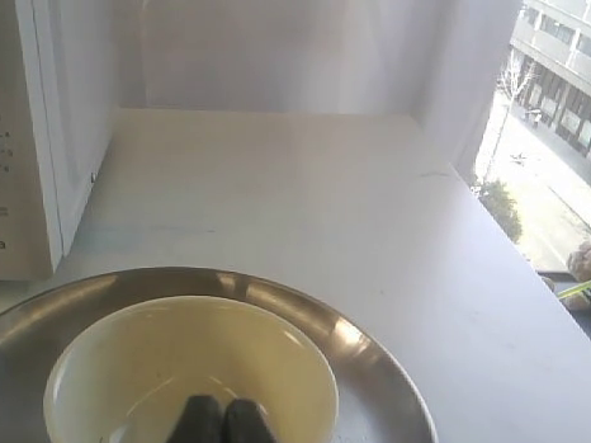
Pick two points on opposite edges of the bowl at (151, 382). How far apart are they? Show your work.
Real size: about 12.7 cm
Edges: (43, 413), (332, 371)
Size in the image = sqrt((332 - 43)^2 + (413 - 371)^2) = 292 px
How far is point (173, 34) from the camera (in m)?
0.722
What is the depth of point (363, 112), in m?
0.768
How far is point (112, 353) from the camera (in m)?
0.312
